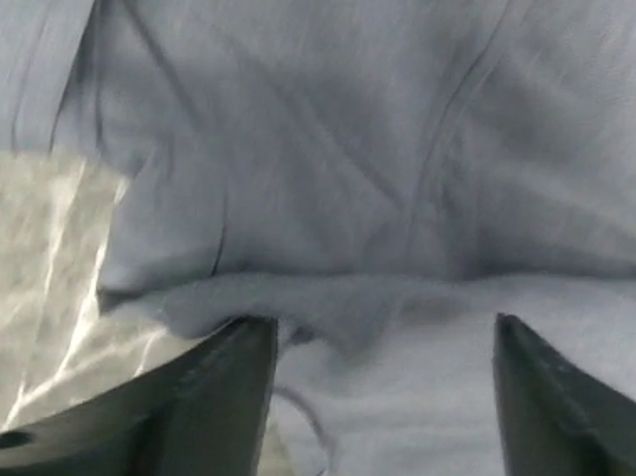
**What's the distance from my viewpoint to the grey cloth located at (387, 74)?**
Around 16 cm

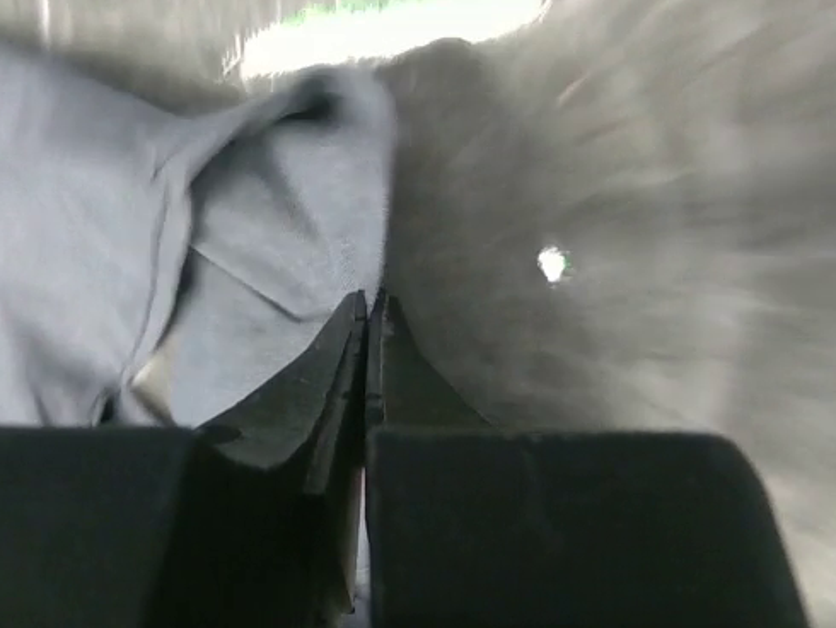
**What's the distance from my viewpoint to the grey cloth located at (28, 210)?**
Around 25 cm

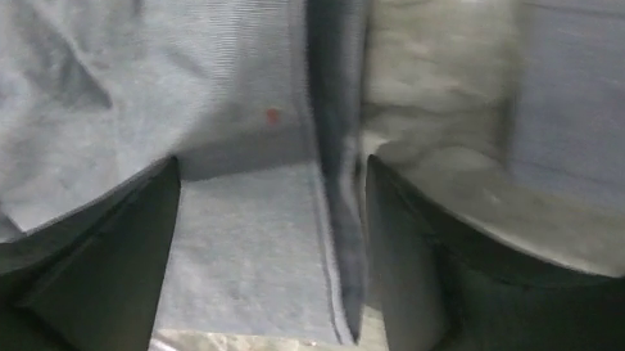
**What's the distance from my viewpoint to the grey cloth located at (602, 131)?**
Around 11 cm

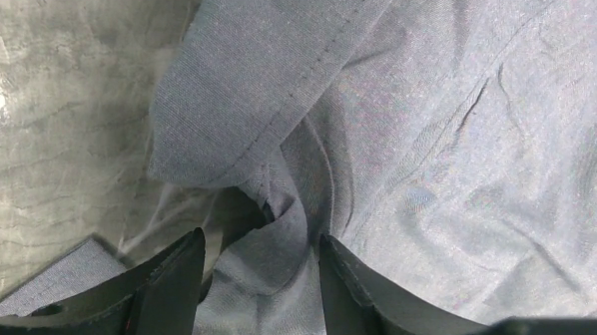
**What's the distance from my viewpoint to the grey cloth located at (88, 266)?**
Around 14 cm

